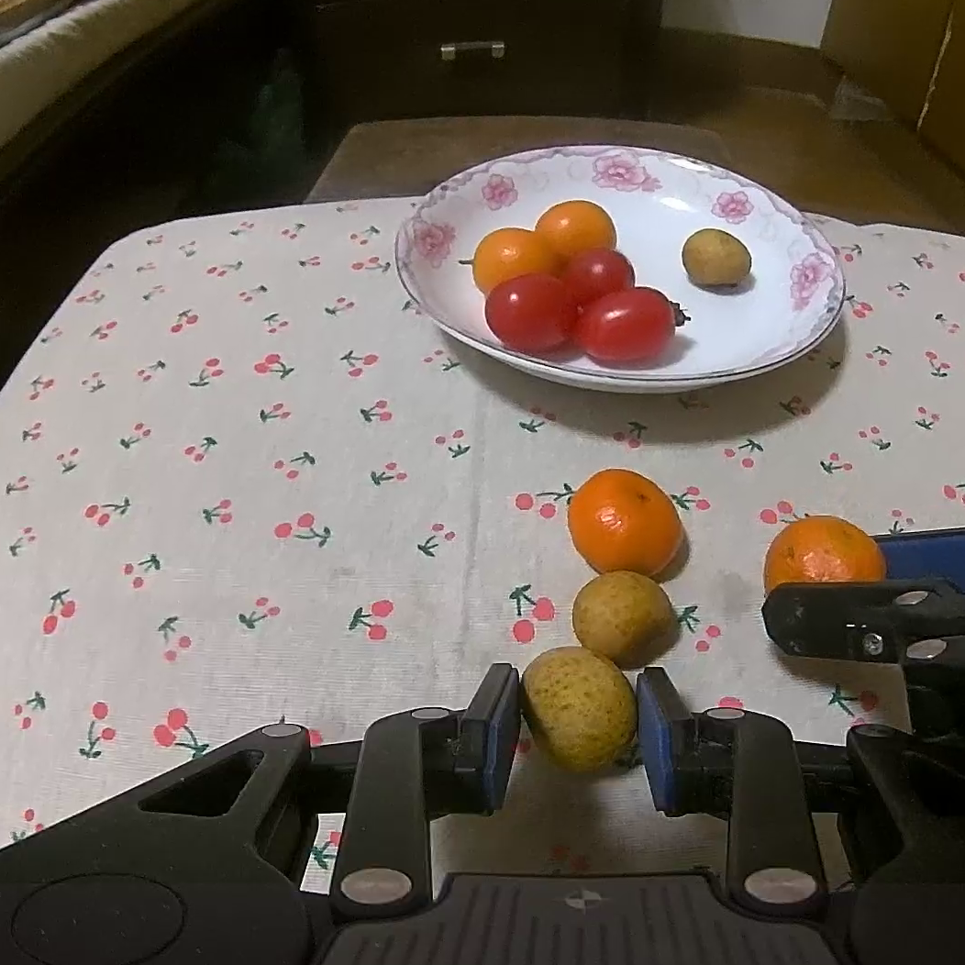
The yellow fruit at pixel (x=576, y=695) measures 2.8 centimetres across.
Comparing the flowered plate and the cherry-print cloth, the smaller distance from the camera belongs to the cherry-print cloth.
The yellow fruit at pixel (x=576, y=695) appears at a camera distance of 14.4 centimetres.
